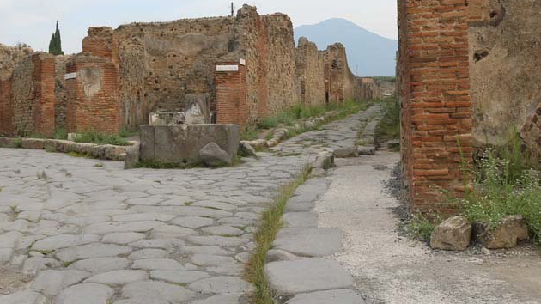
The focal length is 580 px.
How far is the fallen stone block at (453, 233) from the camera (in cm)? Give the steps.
Endpoints: (430, 234), (472, 234)
Physical span ≈ 25.1 cm
Span in pixels = 472 − 430 = 42 px
Depth = focal length × physical span ÷ span in pixels = 580 × 25.1 ÷ 42 = 346.6 cm
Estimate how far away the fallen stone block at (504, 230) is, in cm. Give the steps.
Endpoints: (473, 239), (528, 227)
Physical span ≈ 32.8 cm
Span in pixels = √((528 − 473)² + (239 − 227)²) = 56 px
Depth = focal length × physical span ÷ span in pixels = 580 × 32.8 ÷ 56 = 339.7 cm
